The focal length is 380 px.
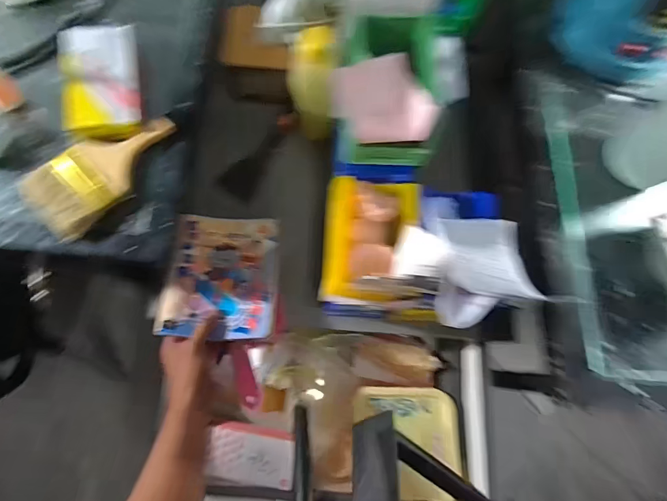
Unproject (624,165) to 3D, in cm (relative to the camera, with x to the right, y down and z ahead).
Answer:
(36.8, -10.9, 52.7)

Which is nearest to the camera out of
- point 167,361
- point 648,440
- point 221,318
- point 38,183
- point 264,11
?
point 38,183

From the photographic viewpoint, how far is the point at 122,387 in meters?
1.134

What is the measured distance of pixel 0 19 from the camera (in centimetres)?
50.1

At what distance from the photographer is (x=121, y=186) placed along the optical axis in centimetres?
44.4

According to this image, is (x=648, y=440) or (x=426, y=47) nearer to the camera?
(x=426, y=47)

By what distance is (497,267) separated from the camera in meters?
0.475

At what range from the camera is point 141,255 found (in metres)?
0.453

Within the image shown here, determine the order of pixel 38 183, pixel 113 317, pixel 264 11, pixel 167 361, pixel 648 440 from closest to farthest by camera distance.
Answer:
pixel 38 183 < pixel 167 361 < pixel 264 11 < pixel 113 317 < pixel 648 440

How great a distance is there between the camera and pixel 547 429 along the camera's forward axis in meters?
1.156

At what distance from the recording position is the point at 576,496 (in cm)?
114.8

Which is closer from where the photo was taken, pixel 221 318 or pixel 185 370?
pixel 185 370

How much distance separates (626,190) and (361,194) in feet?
1.118

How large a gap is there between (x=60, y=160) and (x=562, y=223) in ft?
2.099

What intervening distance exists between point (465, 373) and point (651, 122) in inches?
17.23

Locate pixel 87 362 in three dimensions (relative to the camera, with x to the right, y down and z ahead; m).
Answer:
(-0.745, 0.341, 1.064)

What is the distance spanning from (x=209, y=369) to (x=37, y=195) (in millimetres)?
304

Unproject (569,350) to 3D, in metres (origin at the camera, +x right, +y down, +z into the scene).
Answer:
(0.270, 0.116, 0.470)

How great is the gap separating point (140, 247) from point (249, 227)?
0.194 meters

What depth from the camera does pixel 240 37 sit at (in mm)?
643

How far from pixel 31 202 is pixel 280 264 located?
1.114 ft

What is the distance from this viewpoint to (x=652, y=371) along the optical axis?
0.466 m

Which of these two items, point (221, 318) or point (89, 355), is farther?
point (89, 355)
